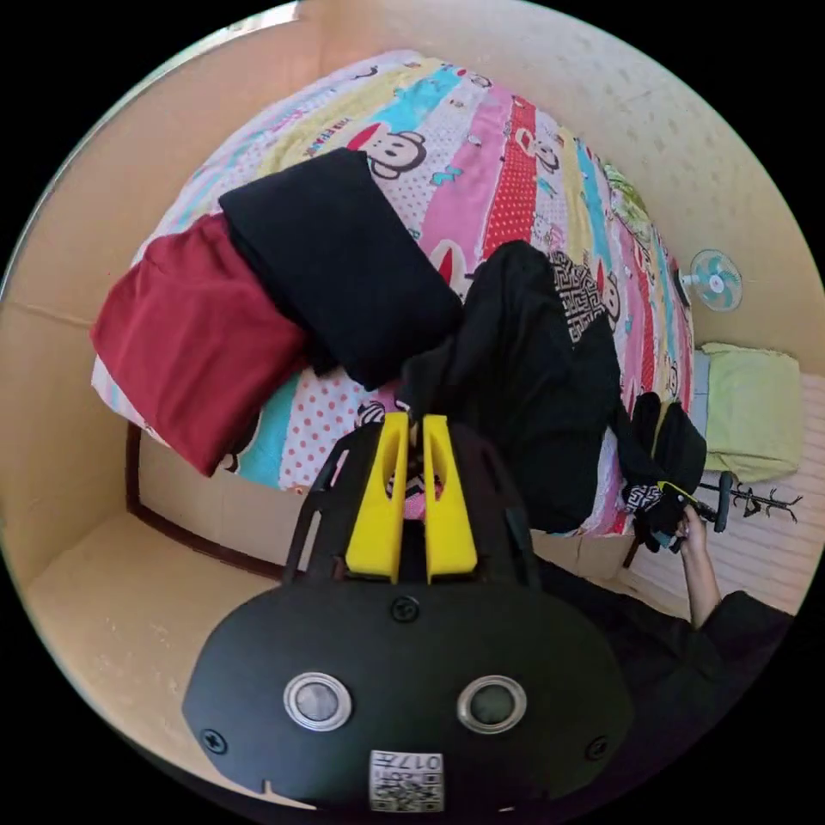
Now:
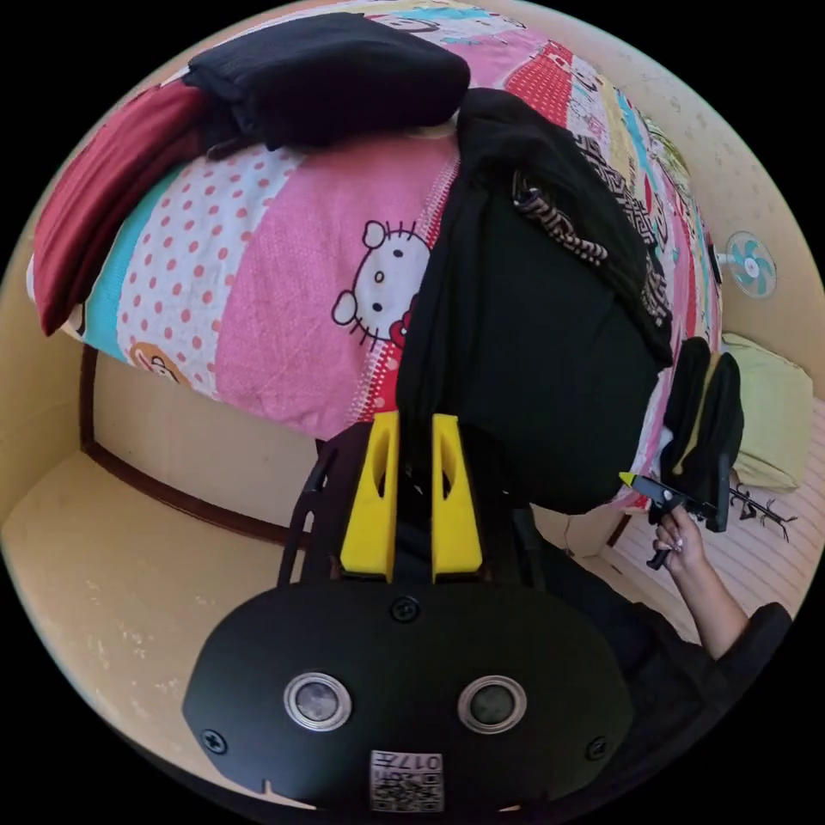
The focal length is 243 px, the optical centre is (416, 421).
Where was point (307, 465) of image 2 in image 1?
hidden
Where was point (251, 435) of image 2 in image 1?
[298, 503]
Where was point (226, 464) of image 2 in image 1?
[275, 527]
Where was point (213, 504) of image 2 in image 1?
[262, 560]
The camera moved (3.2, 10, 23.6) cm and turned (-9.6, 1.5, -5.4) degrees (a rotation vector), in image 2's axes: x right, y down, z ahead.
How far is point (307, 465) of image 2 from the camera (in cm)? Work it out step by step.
In image 1: hidden, so can't triangulate
Estimated depth ≈ 87.2 cm
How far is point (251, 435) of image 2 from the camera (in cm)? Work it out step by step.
In image 1: (298, 503)
Lens distortion: too large to triangulate
Estimated depth ≈ 79.4 cm
